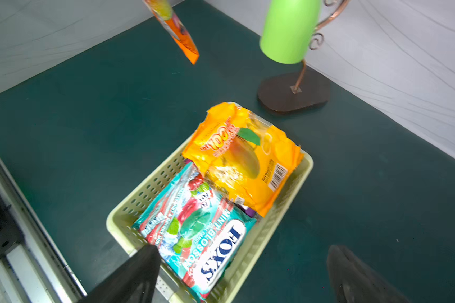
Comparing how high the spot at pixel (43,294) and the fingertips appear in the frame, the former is lower.
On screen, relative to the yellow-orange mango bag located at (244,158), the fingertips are lower.
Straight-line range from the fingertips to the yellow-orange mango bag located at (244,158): 0.19 m.
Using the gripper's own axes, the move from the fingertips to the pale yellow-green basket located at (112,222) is 0.19 m left, 0.11 m down and 0.13 m forward.
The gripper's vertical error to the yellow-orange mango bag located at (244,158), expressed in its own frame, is 0.04 m down.
